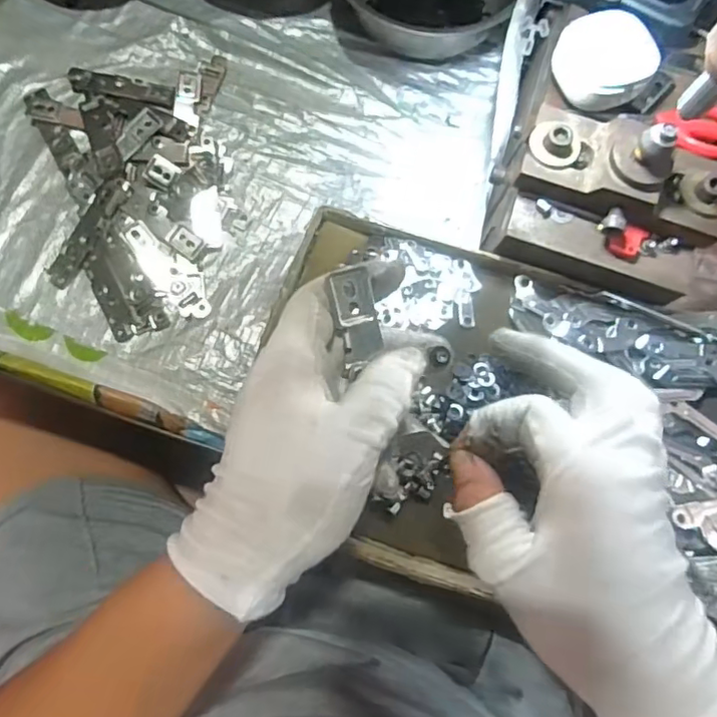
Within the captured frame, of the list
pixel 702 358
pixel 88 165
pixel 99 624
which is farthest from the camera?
pixel 88 165

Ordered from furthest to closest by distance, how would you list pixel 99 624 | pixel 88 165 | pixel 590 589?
pixel 88 165
pixel 99 624
pixel 590 589

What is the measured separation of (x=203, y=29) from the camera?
1.577ft

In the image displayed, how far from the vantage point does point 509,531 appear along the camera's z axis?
23.9cm

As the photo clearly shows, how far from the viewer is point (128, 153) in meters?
0.441

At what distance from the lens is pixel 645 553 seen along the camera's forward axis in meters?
0.226

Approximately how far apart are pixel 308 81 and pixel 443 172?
13.6 cm

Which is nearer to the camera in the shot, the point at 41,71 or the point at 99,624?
the point at 99,624

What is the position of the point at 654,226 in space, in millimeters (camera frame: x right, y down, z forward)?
(172, -78, 350)

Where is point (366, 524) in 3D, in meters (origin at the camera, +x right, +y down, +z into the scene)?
(0.004, 0.094, 0.341)

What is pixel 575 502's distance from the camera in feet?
0.753

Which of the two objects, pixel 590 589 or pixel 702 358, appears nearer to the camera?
pixel 590 589

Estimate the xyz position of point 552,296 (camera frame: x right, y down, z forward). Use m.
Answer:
(0.122, -0.040, 0.380)

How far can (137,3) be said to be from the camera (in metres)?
0.487

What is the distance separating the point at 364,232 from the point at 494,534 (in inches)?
8.39

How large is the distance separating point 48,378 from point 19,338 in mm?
48

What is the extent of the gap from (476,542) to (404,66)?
0.412 meters

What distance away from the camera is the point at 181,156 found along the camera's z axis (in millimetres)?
443

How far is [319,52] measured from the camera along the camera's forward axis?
496mm

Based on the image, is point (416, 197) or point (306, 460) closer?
point (306, 460)

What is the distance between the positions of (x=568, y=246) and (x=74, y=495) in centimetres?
43.4

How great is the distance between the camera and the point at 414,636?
18.30 inches

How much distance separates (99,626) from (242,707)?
0.133 meters
